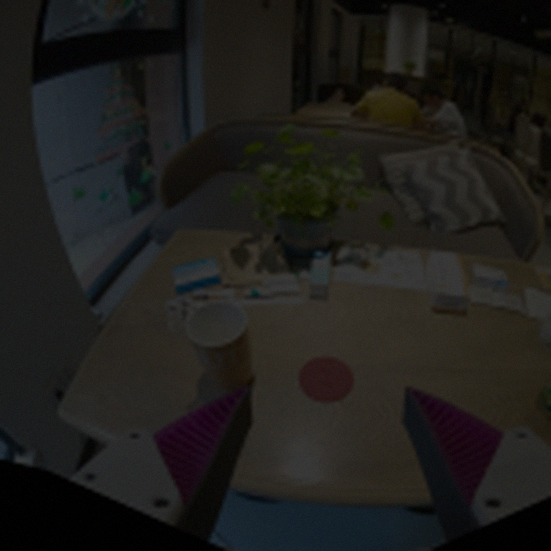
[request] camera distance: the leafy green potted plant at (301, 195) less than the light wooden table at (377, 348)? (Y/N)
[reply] N
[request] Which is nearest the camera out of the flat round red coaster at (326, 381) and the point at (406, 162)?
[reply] flat round red coaster at (326, 381)
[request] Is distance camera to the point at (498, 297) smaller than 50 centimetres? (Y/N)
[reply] N
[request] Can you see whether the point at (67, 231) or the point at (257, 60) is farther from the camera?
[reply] point at (257, 60)
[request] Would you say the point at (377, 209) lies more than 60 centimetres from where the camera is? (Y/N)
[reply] Y
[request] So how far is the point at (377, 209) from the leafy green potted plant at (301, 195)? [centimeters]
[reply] 88.1
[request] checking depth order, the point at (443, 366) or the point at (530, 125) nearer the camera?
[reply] point at (443, 366)
